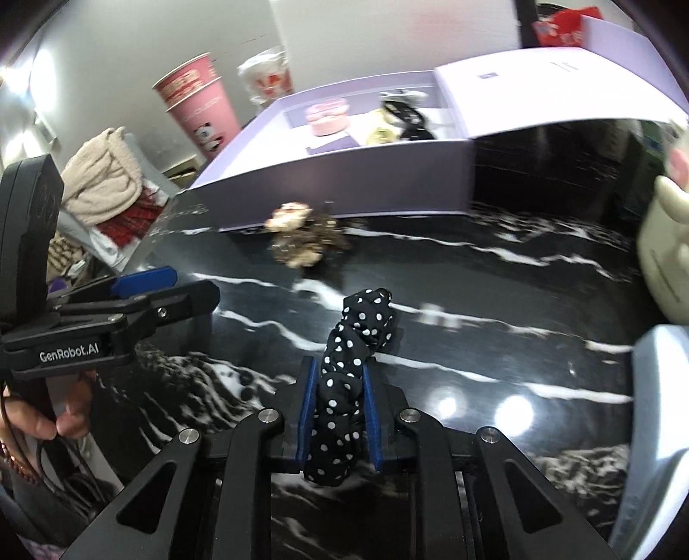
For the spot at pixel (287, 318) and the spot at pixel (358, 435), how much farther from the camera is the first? ~6.7 cm
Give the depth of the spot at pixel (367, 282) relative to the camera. ~16.0 cm
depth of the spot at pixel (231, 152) ~23.5 cm
